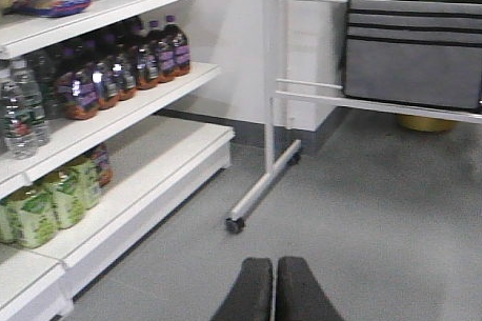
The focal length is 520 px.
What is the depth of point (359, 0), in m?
1.475
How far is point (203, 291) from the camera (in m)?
1.476
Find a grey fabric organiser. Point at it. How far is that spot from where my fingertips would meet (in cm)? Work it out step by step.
Where the fingertips would meet: pixel (275, 295), depth ≈ 12.0 cm
Grey fabric organiser: pixel (415, 53), depth ≈ 147.8 cm
Ahead = object depth - fingertip depth = 147.8 - 12.0 = 135.8 cm
Right of the fingertips ≈ 39.7 cm
Down from the fingertips ≈ -35.1 cm
Distance = sqrt(ahead^2 + right^2 + down^2) = sqrt(135.8^2 + 39.7^2 + (-35.1)^2) = 145.8 cm
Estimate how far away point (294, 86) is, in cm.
205.7
